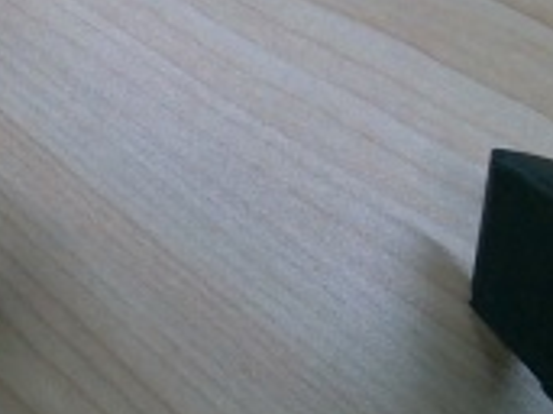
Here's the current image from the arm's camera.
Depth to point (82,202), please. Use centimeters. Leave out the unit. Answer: 10.8
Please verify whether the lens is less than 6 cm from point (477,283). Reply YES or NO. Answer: NO.
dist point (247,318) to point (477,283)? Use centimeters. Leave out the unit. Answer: 3.3
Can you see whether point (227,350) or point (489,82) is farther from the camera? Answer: point (489,82)
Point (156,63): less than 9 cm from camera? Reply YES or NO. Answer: NO.
